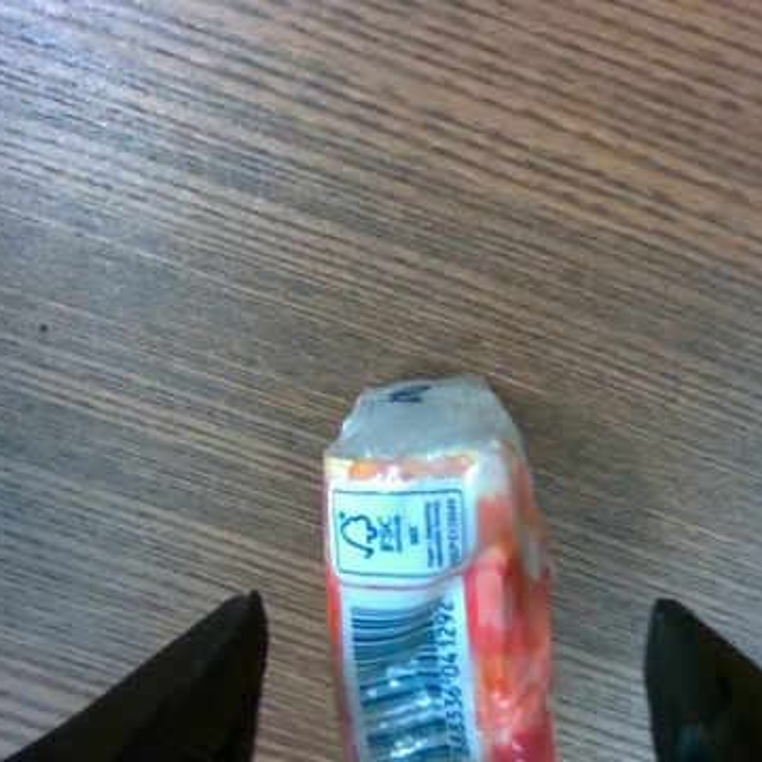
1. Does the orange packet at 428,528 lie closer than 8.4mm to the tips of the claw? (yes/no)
No
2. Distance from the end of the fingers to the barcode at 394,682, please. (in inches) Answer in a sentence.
The barcode at 394,682 sits 0.5in from the gripper's fingertips.
